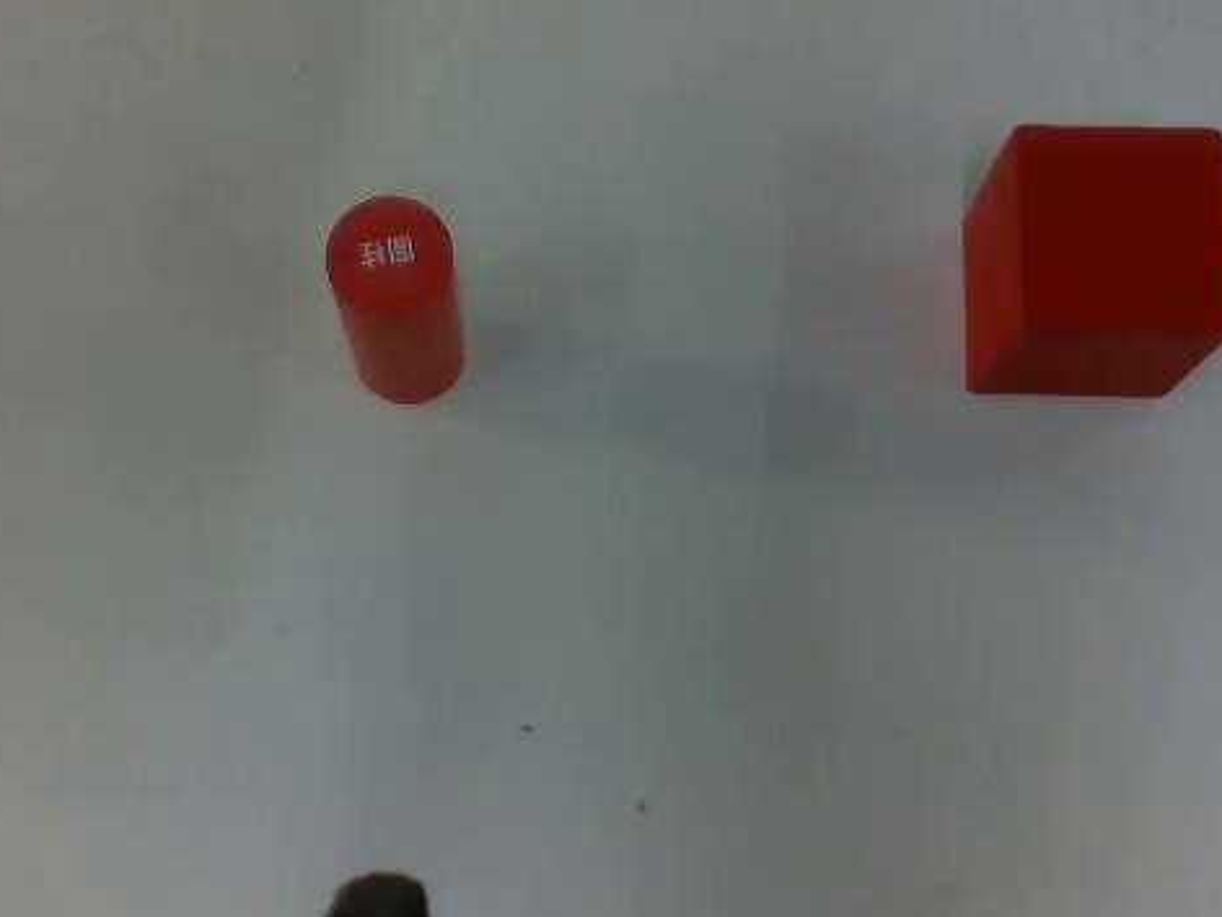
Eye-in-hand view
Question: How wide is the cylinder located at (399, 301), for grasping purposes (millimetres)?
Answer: 28

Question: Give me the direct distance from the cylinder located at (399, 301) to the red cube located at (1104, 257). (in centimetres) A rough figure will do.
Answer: 16

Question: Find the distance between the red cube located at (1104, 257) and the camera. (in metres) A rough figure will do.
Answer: 0.36

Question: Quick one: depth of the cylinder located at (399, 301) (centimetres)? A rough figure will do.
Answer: 35

